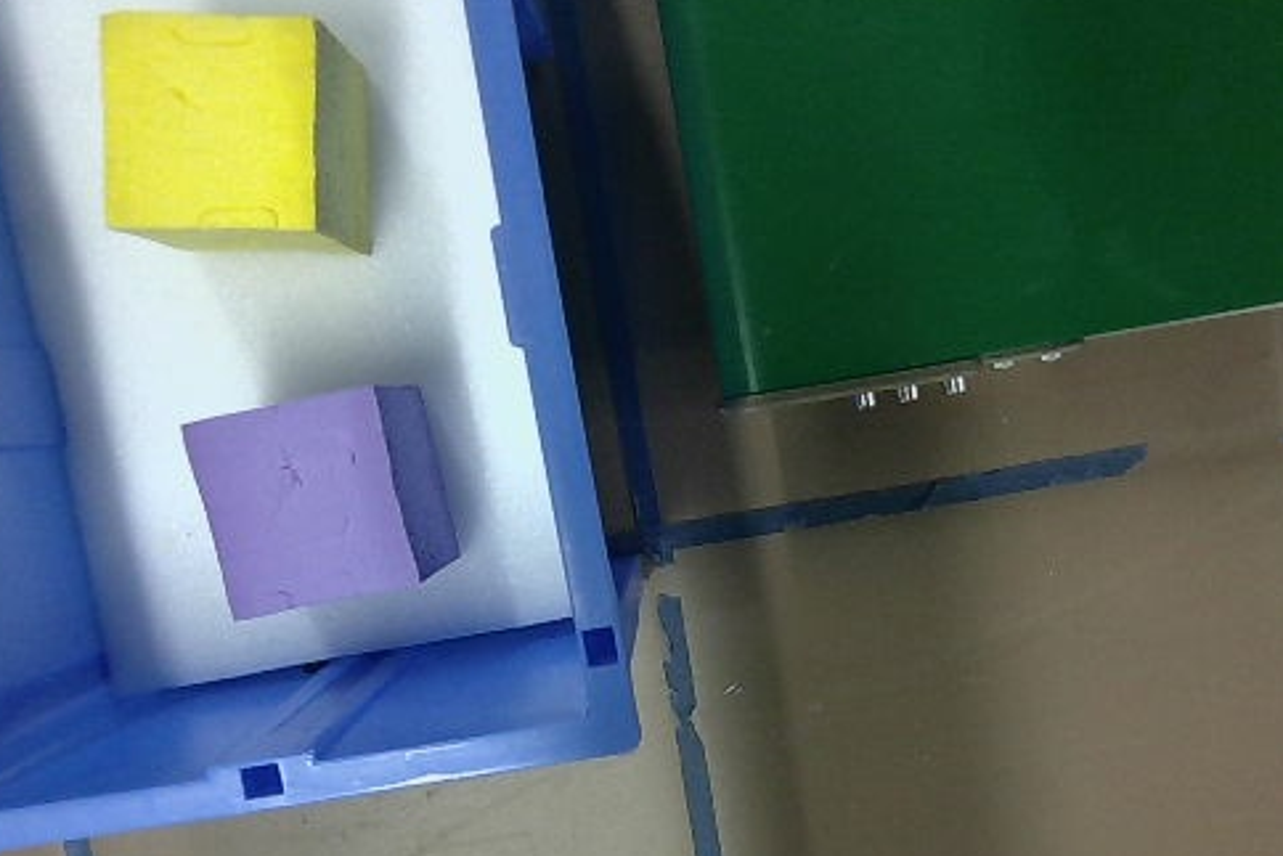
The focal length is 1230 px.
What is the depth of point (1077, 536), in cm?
45.6
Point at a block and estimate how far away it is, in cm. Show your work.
Location: (237, 112)
Opposite edges: (105, 128), (368, 133)
Size in pixels = √((368 - 105)² + (133 - 128)²) = 263 px
Physical size ≈ 7.7 cm
Depth = focal length · physical size / size in pixels = 1230 · 7.7 / 263 = 36.0 cm
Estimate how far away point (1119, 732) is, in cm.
46.7
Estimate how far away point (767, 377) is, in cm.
37.8
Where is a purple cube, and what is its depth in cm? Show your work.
Location: (324, 494)
Opposite edges: (210, 523), (441, 475)
Size in pixels = √((441 - 210)² + (523 - 475)²) = 236 px
Physical size ≈ 7.4 cm
Depth = focal length · physical size / size in pixels = 1230 · 7.4 / 236 = 38.6 cm
